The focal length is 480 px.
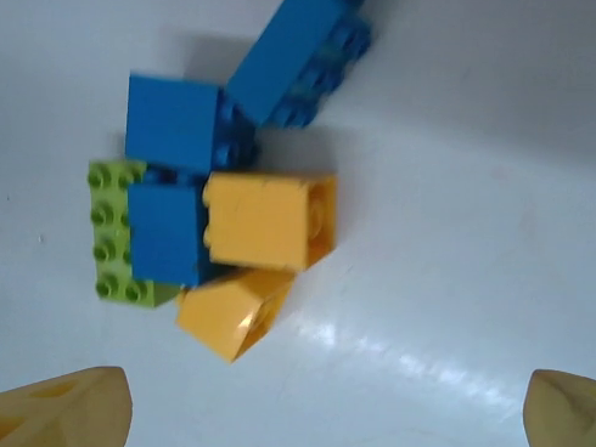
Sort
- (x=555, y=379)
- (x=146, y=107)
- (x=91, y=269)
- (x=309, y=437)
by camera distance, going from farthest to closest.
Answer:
(x=91, y=269), (x=309, y=437), (x=146, y=107), (x=555, y=379)

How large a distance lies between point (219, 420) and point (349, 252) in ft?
0.360

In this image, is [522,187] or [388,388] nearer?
[522,187]

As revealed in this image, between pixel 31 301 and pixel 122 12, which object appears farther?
pixel 31 301

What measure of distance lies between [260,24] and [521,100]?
0.336 feet

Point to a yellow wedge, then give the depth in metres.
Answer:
(232, 310), 0.180 metres

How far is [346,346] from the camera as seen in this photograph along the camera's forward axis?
0.199 metres

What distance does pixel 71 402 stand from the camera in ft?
0.255

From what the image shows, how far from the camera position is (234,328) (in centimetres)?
18.1

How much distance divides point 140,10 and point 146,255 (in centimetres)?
10.8

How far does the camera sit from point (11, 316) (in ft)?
0.907

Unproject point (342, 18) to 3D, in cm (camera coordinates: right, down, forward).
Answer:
(1.4, -6.4, 14.9)

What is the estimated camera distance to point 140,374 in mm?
246

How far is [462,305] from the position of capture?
177mm

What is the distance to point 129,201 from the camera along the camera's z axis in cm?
19.1

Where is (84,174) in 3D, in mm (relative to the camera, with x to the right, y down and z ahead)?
(-104, -24, 238)

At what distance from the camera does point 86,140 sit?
0.767ft

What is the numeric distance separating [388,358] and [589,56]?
0.131 m
